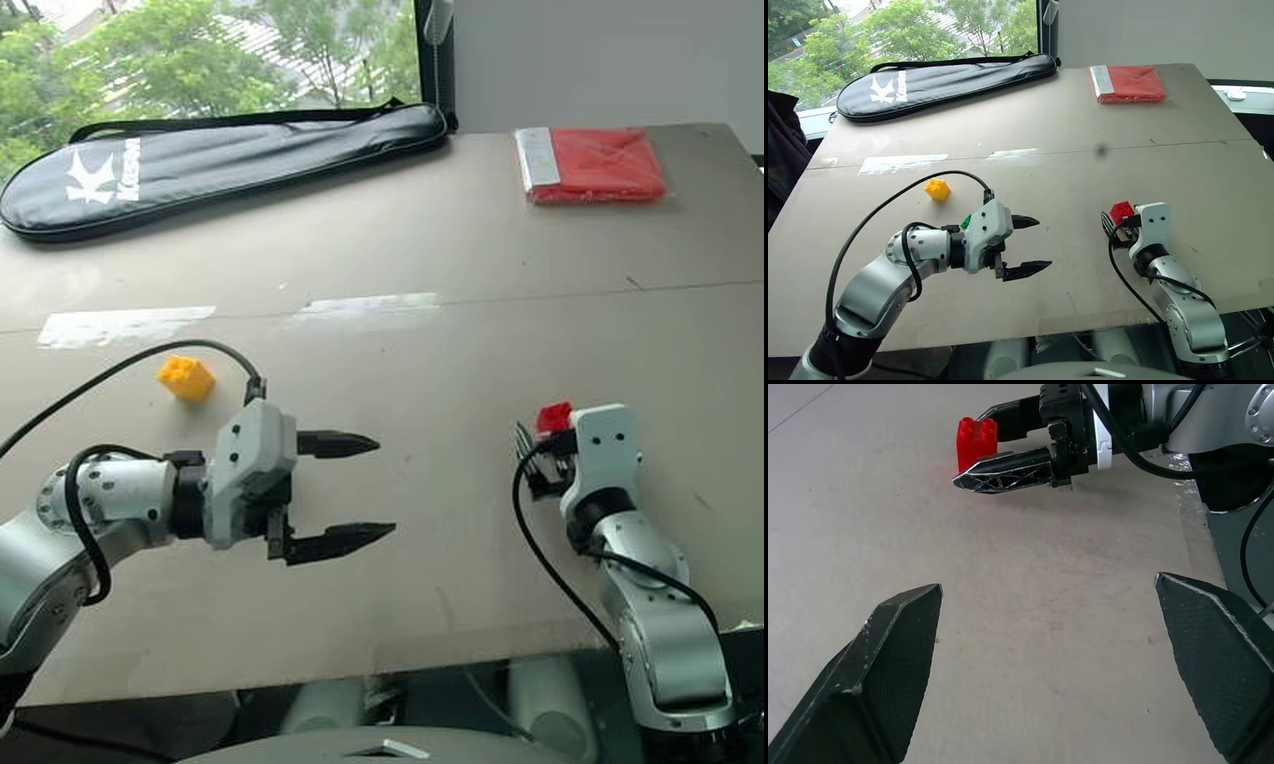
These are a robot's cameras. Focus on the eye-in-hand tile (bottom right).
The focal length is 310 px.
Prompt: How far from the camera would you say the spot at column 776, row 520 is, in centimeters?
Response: 22 centimetres

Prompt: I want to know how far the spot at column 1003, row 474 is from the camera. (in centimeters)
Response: 22 centimetres

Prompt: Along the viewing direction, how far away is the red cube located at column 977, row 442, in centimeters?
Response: 24 centimetres

